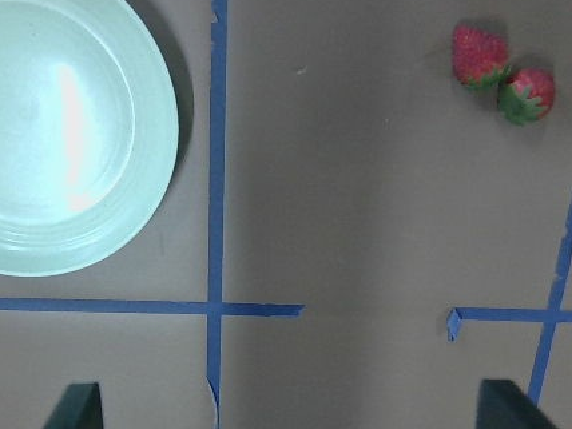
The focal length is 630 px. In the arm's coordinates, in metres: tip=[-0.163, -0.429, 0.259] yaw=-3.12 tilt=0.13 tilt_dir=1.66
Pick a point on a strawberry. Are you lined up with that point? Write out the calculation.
Strawberry: pixel (480, 52)
Where the gripper would land: (264, 171)
Gap right in the picture ~ 0.124 m
Gap up in the picture ~ 0.072 m
Picture right, in the arm's axes = (cos(yaw), sin(yaw)) = (cos(-3.12), sin(-3.12)) = (-1.000, -0.022)
Picture up, in the arm's axes = (-sin(yaw), cos(yaw)) = (0.022, -1.000)
Move = gap right * picture right + gap up * picture up = 0.124 * (-1.000, -0.022) + 0.072 * (0.022, -1.000) = (-0.122, -0.075) m
Target = tip + move = (-0.163, -0.429) + (-0.122, -0.075) = (-0.285, -0.504) m
Distance to move = sqrt((-0.122)**2 + (-0.075)**2) = 0.143 m
Lined up (within 0.02 m)? 0.143 >= 0.02, so no
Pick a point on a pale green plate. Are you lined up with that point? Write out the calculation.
Pale green plate: pixel (11, 106)
Where the gripper would land: (264, 171)
Gap right in the picture ~ -0.157 m
Gap up in the picture ~ 0.045 m
Picture right, in the arm's axes = (cos(yaw), sin(yaw)) = (cos(-3.12), sin(-3.12)) = (-1.000, -0.022)
Picture up, in the arm's axes = (-sin(yaw), cos(yaw)) = (0.022, -1.000)
Move = gap right * picture right + gap up * picture up = -0.157 * (-1.000, -0.022) + 0.045 * (0.022, -1.000) = (0.158, -0.042) m
Target = tip + move = (-0.163, -0.429) + (0.158, -0.042) = (-0.005, -0.471) m
Distance to move = sqrt(0.158**2 + (-0.042)**2) = 0.163 m
Lined up (within 0.02 m)? 0.163 >= 0.02, so no
